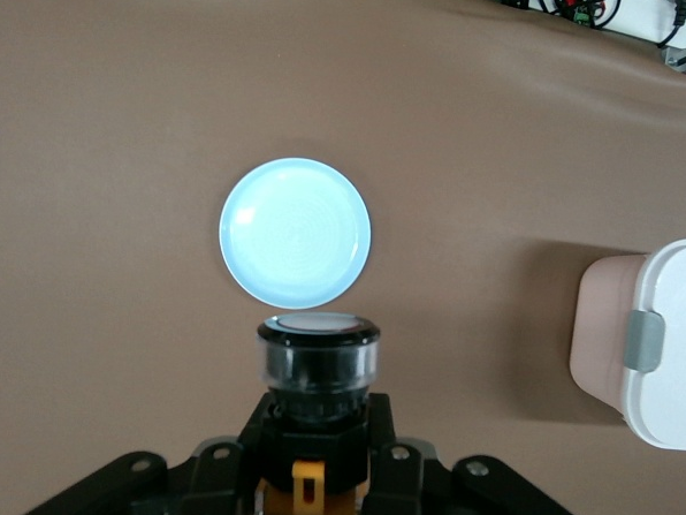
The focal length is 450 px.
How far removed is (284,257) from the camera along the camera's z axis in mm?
566

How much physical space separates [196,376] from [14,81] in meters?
0.407

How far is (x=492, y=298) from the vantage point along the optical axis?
0.616 meters

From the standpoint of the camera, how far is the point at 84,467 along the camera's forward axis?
1.779 ft

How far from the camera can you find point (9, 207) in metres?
0.526

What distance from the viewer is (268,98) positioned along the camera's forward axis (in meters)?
0.567

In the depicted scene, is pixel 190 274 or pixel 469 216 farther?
pixel 469 216

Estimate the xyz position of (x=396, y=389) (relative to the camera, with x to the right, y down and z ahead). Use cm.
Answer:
(7.2, 17.9, 59.8)

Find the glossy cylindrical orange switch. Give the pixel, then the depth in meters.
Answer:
(318, 364), 0.125 meters

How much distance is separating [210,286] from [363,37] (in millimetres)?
376

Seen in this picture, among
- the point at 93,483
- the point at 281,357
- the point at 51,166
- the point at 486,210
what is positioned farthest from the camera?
the point at 486,210

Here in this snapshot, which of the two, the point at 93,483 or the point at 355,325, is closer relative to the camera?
the point at 93,483

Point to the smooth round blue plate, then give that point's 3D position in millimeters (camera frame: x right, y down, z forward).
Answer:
(295, 232), at (-60, -32, 567)

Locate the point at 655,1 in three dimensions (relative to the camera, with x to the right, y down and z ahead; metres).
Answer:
(0.453, -0.370, 0.640)

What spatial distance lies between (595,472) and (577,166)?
45.1 cm

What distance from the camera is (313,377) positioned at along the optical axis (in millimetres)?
124

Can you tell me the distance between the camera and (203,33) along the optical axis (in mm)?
554

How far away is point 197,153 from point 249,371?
0.920ft

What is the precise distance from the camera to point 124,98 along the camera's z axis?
0.543m
